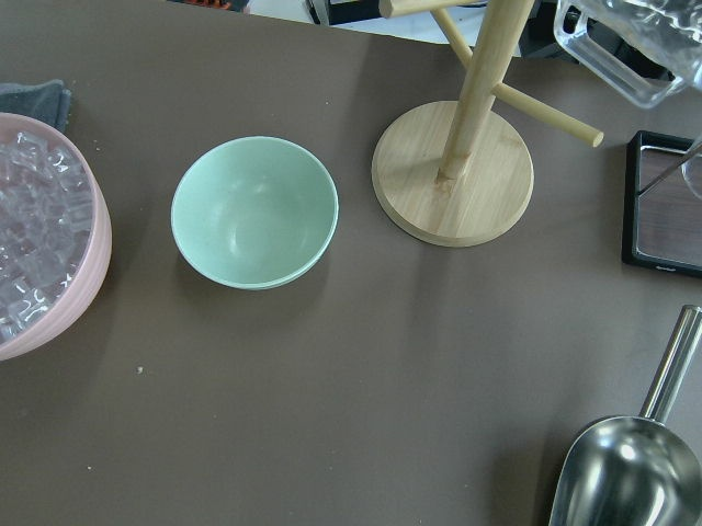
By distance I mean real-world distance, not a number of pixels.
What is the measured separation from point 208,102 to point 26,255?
0.220 meters

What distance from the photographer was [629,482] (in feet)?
1.225

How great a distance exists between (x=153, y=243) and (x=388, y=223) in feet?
0.705

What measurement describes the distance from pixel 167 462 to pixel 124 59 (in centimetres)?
40.0

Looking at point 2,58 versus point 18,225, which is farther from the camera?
point 2,58

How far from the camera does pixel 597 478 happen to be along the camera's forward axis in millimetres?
374

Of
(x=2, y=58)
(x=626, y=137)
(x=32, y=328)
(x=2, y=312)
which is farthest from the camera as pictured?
(x=2, y=58)

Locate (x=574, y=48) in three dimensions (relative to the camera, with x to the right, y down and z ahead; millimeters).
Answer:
(113, -108, 258)

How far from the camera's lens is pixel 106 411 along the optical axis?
41.1 cm

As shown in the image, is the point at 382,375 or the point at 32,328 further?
the point at 382,375

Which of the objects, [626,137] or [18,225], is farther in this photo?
[626,137]

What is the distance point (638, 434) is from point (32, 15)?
703mm

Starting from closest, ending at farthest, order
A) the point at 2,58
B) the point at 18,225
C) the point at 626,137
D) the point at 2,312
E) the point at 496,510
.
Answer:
the point at 2,312
the point at 496,510
the point at 18,225
the point at 626,137
the point at 2,58

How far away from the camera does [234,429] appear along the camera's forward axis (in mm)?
406

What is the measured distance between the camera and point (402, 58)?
0.526 metres

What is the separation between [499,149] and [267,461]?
34.3cm

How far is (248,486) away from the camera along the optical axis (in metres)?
0.393

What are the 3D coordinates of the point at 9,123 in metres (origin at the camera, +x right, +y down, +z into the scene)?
(-0.269, -0.108, 0.396)

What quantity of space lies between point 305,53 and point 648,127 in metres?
0.352

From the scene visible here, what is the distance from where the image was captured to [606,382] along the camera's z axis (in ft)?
1.372

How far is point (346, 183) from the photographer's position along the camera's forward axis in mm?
478

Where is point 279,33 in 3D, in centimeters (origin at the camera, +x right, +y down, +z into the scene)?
(-7.7, -24.2, 53.7)

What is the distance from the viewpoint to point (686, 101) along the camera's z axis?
507 mm
